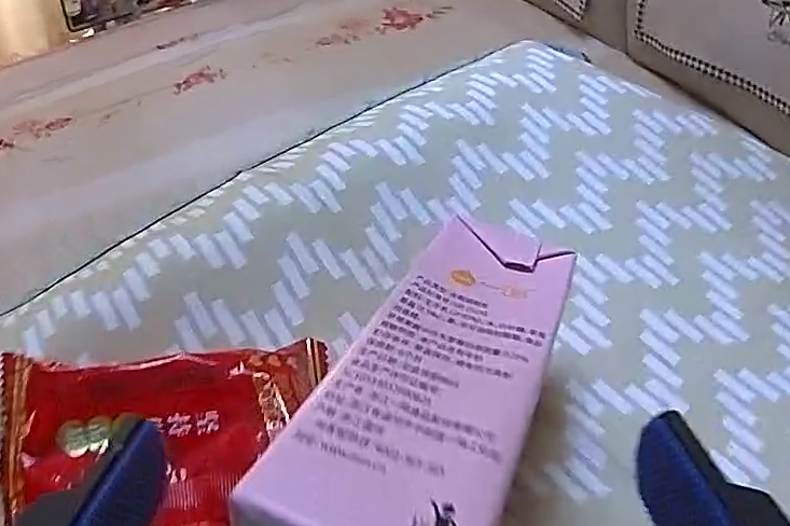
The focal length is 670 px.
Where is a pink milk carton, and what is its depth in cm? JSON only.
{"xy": [365, 517], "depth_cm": 9.1}
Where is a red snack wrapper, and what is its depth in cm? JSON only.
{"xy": [216, 410], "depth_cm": 17.2}
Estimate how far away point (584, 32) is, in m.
1.572
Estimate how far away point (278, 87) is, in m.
1.507
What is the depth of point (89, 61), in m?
1.813
